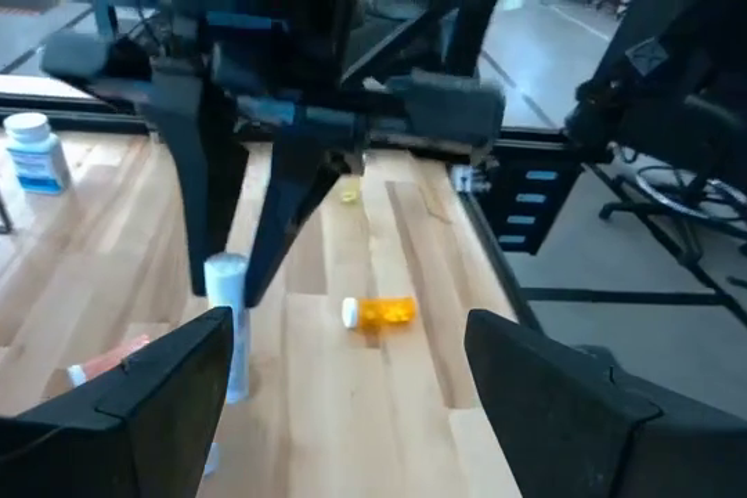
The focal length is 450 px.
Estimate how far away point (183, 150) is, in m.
0.195
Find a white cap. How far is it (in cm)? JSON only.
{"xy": [350, 303], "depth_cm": 39.9}
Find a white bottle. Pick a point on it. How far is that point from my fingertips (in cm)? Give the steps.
Where the fingertips would meet: at (359, 330), depth ≈ 11.0 cm
White bottle: at (33, 144), depth ≈ 48.3 cm
Forward = object depth - fingertip depth = 48.3 - 11.0 = 37.3 cm
Right of the fingertips ≈ -31.9 cm
Down from the fingertips ≈ -13.6 cm
Straight-line distance = sqrt(forward^2 + right^2 + down^2) = sqrt(37.3^2 + (-31.9)^2 + (-13.6)^2) = 50.9 cm
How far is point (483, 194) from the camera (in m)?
0.715
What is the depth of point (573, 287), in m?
1.710
